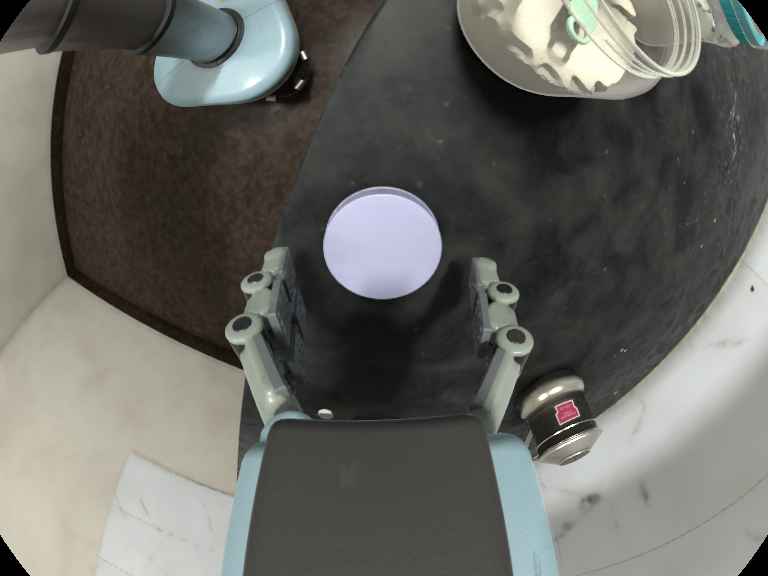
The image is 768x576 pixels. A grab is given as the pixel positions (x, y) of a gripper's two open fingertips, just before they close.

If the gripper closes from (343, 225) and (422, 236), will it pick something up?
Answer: No

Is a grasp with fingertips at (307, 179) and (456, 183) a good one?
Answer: No

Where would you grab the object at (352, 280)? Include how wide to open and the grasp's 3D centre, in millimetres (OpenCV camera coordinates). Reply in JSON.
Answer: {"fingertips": [[314, 244], [449, 243]], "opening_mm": 90, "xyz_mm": [-1, -30, 179]}

